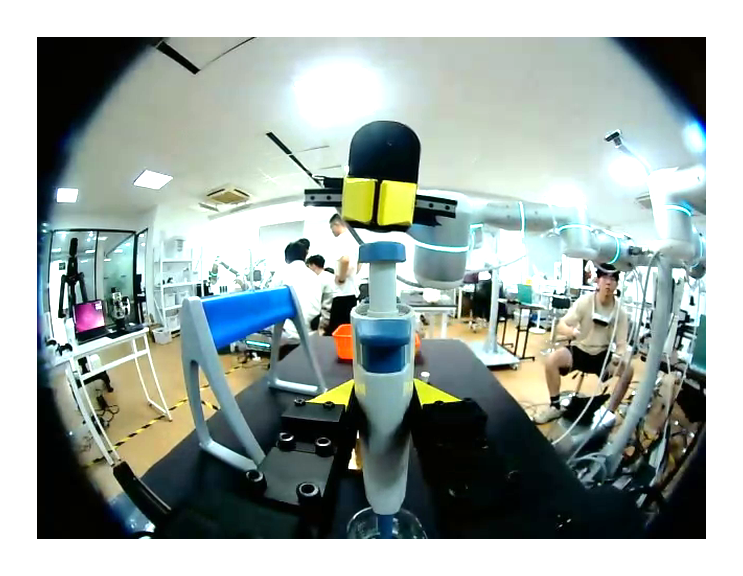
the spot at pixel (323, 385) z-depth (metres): 0.50
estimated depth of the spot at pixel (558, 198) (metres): 2.95
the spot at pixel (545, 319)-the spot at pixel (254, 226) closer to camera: spot at pixel (545, 319)
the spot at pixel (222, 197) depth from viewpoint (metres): 3.00
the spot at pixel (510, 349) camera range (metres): 2.82
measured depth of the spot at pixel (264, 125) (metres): 1.50
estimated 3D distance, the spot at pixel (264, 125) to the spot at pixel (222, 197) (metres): 2.31
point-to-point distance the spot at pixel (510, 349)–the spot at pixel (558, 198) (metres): 3.08
